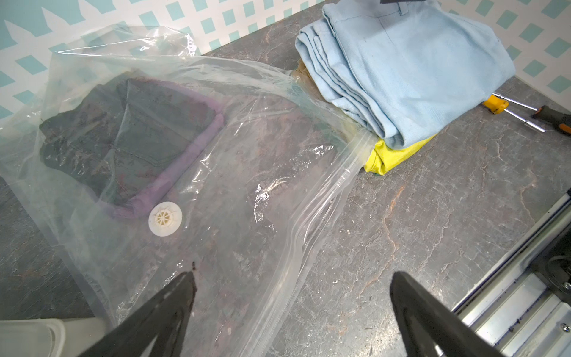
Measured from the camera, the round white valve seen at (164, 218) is 34.8cm away.
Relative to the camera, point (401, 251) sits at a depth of 31.6cm.
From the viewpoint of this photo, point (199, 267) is 31.6cm away.
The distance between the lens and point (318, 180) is 37.0cm.
